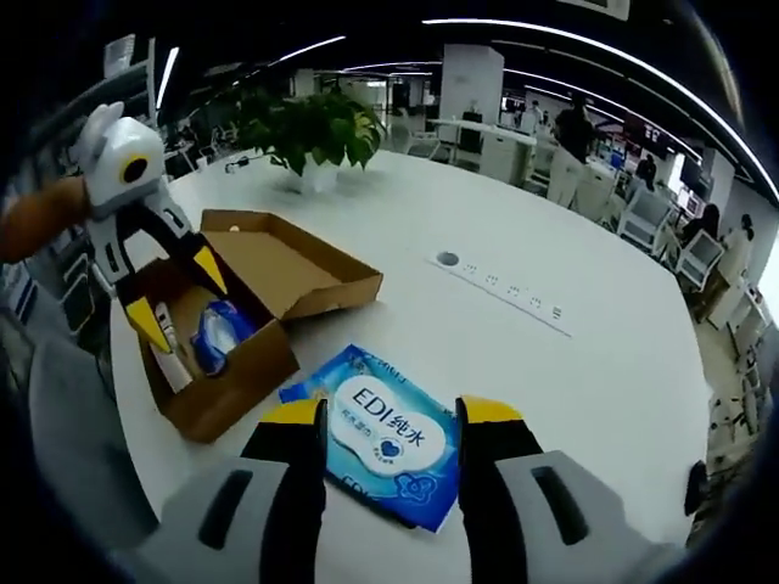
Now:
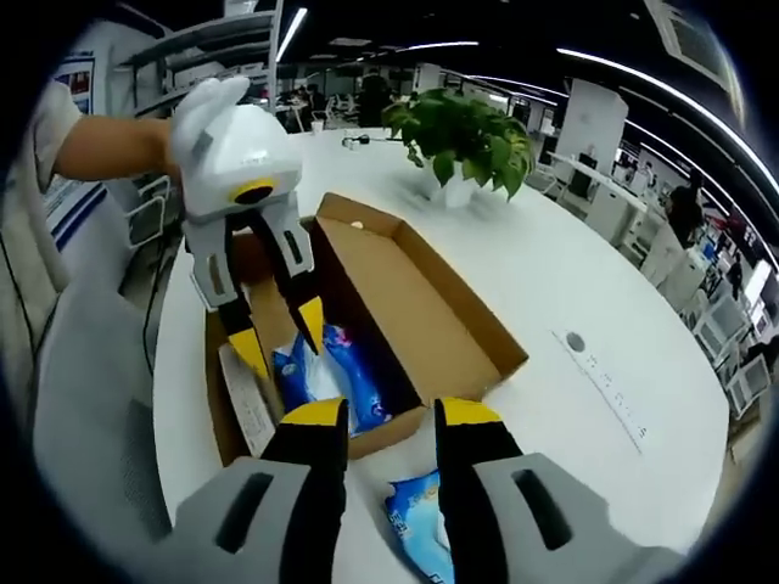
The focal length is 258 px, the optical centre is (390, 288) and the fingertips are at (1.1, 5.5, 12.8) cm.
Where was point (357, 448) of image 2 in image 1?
[242, 366]
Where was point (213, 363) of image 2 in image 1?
[148, 357]
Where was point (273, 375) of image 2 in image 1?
[192, 353]
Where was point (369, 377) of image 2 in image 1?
[249, 324]
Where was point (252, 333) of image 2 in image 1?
[144, 302]
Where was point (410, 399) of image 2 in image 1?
[269, 319]
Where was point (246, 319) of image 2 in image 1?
[140, 292]
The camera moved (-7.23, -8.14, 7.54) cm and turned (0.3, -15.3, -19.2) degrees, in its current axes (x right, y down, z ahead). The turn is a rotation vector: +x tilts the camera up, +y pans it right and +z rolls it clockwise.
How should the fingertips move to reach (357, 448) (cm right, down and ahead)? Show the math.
Same point in image 1: (242, 366)
Lens distortion: too large to triangulate
Depth by eye ~ 16.6 cm
Right of the camera ~ -2.5 cm
Down from the camera ~ 12.1 cm
From the fingertips = (right, down, depth) - fingertips = (-2.5, 12.1, 16.6) - (1.1, 5.5, 12.8) = (-3.6, 6.6, 3.8) cm
If I closed now, would that point be between the fingertips? no
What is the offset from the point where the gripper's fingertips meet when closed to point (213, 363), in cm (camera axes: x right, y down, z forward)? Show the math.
Same point in image 1: (148, 357)
Lens distortion: too large to triangulate
Depth by eye ~ 18.1 cm
Right of the camera ~ -15.6 cm
Down from the camera ~ 6.6 cm
From the fingertips = (right, down, depth) - fingertips = (-15.6, 6.6, 18.1) - (1.1, 5.5, 12.8) = (-16.7, 1.1, 5.3) cm
If I closed now, would that point be between the fingertips? no
